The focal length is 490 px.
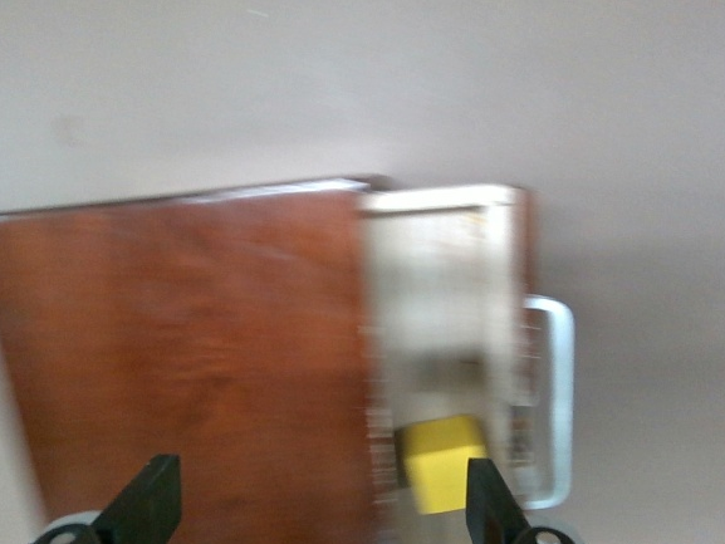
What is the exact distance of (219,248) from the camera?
0.952ft

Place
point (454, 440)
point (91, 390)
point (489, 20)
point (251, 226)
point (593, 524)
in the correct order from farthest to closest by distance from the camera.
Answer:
point (593, 524) → point (489, 20) → point (454, 440) → point (91, 390) → point (251, 226)

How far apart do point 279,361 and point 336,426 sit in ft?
0.181

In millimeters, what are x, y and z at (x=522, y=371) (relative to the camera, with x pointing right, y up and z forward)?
(106, -66, 324)

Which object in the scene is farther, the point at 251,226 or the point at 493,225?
the point at 493,225

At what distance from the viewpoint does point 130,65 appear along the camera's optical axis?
48.5cm

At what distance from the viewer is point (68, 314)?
1.020ft

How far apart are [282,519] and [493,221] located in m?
0.246

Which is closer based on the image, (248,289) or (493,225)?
(248,289)

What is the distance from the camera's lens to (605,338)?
48.5cm

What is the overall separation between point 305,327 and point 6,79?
45.7 cm

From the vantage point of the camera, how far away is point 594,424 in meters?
0.504

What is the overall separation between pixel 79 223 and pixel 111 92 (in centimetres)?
25.9

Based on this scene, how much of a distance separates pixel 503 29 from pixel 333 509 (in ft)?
1.384

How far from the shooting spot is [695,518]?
0.512 meters

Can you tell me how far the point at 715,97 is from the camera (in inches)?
17.03

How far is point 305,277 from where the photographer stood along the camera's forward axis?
0.288 metres

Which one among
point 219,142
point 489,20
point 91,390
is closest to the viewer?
point 91,390

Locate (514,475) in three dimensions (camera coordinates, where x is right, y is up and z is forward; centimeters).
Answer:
(10.5, -14.1, 33.3)

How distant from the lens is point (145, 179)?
19.93 inches

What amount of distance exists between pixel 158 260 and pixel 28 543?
0.583 meters

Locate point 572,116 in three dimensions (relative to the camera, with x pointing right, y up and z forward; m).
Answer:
(0.192, 0.142, 0.449)

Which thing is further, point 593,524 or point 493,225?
point 593,524
